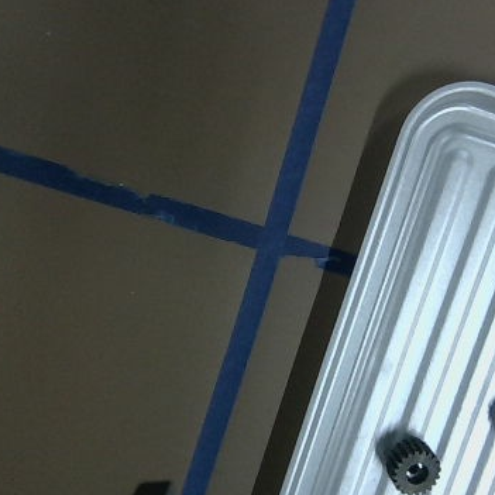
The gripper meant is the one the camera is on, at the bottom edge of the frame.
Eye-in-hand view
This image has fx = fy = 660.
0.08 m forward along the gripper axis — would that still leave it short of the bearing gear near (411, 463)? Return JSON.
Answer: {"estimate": true}
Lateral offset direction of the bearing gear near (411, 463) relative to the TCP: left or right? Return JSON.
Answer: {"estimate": "right"}
